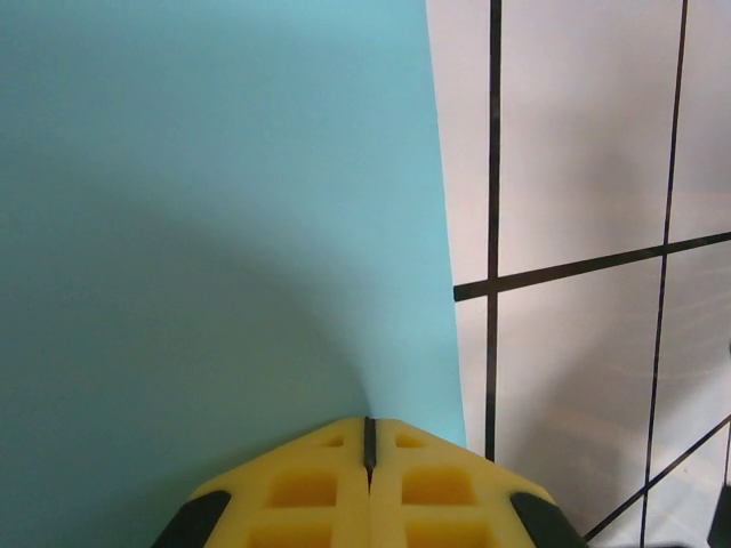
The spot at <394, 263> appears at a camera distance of 96 mm.
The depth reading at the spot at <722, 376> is 227 mm.
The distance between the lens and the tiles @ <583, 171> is 132 mm.
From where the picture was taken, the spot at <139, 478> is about 71 mm away.
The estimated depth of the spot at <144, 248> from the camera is 67 mm.
